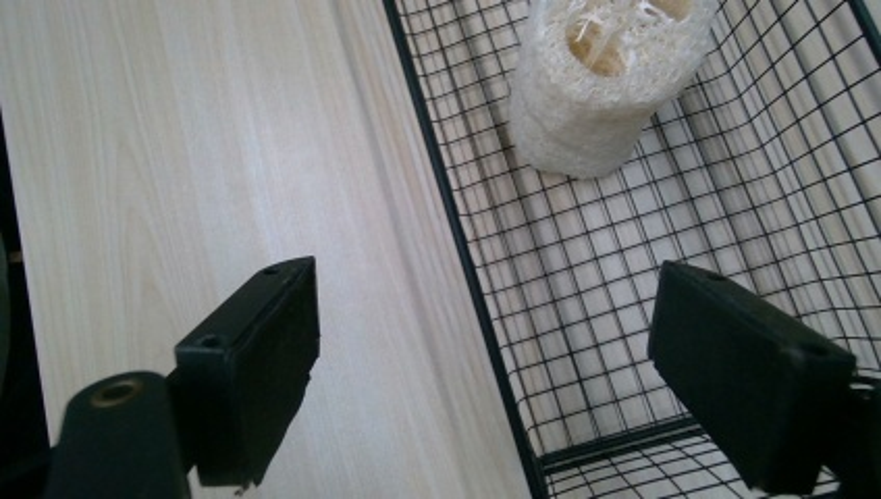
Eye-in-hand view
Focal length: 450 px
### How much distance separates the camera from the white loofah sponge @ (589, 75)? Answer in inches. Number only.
5.8

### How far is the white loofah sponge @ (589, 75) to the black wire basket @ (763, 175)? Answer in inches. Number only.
4.9

